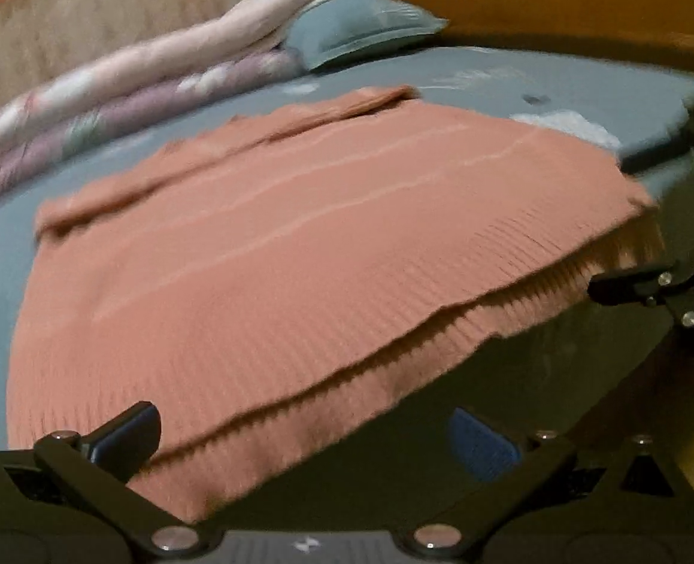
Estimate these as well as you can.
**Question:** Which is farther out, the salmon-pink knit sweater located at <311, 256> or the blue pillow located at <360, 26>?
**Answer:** blue pillow

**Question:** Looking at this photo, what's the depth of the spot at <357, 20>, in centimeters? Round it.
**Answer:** 99

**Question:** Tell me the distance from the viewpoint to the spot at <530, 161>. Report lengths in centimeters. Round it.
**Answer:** 31

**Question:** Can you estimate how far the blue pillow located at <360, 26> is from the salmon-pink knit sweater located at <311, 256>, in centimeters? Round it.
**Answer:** 97

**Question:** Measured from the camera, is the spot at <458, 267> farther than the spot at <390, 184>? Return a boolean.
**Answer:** False

